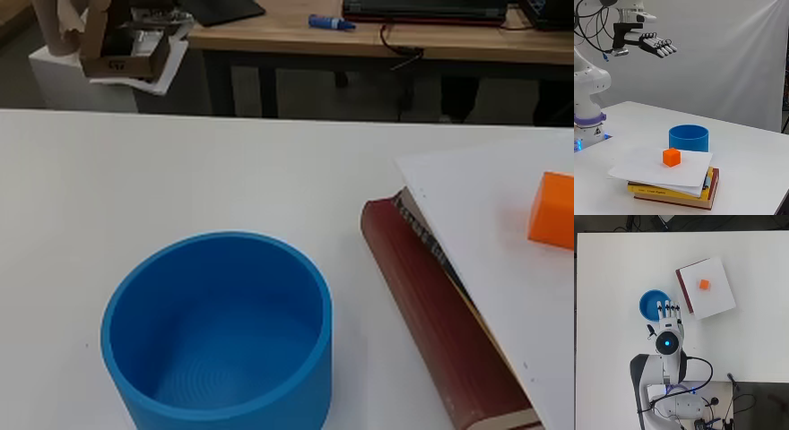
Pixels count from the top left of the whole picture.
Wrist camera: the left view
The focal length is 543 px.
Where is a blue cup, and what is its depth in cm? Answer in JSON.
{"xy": [218, 337], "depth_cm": 49.3}
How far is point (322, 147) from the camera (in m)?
0.712
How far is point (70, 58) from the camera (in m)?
1.547
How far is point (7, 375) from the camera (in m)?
0.483
